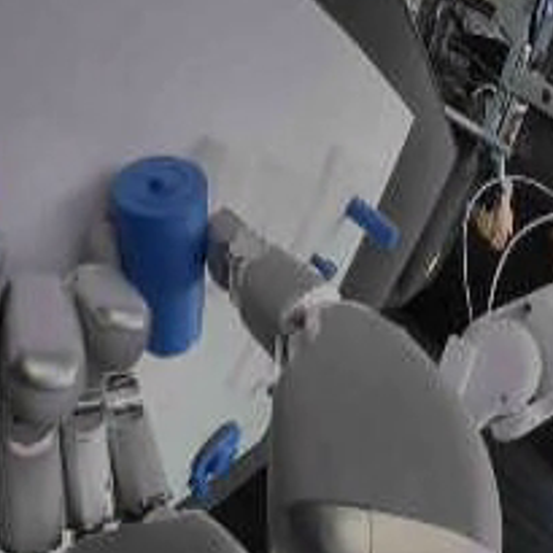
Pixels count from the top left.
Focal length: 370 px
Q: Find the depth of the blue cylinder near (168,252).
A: 11.2 centimetres
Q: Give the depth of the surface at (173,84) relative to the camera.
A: 11.8 centimetres
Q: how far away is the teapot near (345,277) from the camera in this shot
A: This photo doesn't show any teapot.
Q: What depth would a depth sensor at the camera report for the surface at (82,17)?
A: 8.2 centimetres
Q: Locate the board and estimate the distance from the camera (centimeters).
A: (133,14), 9.4 centimetres
